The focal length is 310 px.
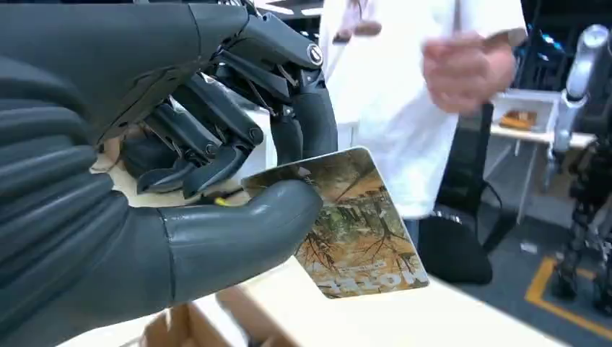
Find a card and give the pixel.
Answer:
(353, 225)

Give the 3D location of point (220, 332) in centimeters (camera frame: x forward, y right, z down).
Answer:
(27.1, -8.1, 13.5)

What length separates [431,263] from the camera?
3.617ft

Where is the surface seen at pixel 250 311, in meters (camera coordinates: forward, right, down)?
(0.283, -0.058, 0.121)

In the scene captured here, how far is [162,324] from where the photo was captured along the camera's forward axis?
0.967ft

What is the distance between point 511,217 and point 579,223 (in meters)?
1.023

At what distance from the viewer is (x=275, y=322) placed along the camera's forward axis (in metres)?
0.261

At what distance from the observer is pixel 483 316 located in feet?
1.518

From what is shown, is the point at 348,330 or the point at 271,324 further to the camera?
the point at 348,330

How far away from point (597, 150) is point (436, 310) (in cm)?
171.7

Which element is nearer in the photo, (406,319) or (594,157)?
(406,319)

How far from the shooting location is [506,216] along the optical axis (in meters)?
1.057

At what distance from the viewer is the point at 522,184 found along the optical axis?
8.084 feet

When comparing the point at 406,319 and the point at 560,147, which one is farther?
the point at 560,147

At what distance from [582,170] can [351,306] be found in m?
1.777

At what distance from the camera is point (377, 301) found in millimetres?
487

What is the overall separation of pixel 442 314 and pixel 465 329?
3.6 cm

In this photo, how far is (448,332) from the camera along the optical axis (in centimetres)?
43.5
